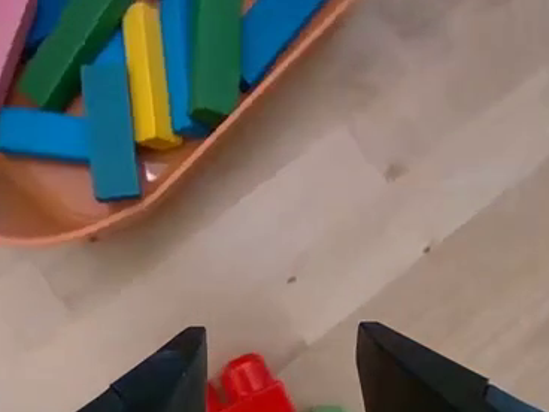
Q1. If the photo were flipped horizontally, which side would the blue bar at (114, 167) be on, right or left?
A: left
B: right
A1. B

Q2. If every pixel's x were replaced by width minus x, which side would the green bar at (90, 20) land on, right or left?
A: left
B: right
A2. B

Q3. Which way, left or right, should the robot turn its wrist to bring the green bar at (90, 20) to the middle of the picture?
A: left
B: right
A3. A

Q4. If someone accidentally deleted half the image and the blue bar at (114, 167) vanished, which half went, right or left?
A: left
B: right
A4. A

